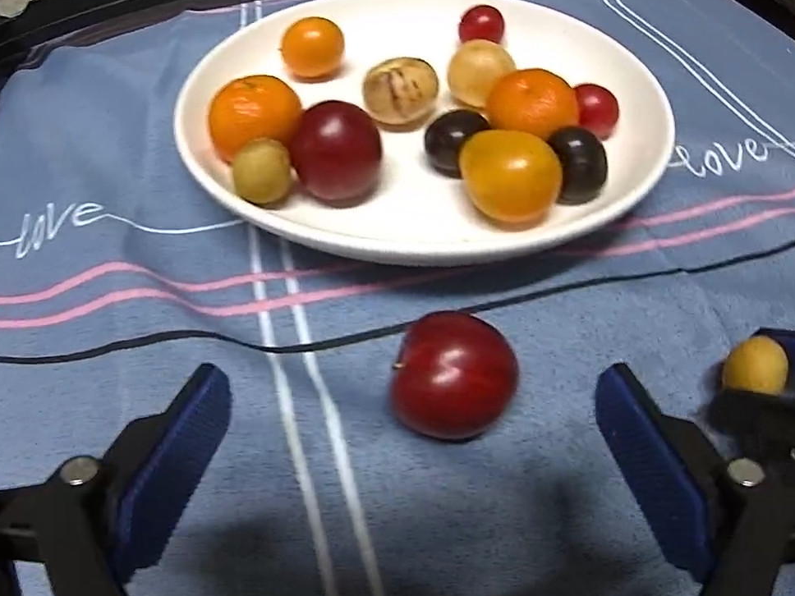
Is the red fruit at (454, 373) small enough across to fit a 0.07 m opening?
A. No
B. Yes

B

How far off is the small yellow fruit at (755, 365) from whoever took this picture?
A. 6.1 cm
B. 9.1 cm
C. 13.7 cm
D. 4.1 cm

C

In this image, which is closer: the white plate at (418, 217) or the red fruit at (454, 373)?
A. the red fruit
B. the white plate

A

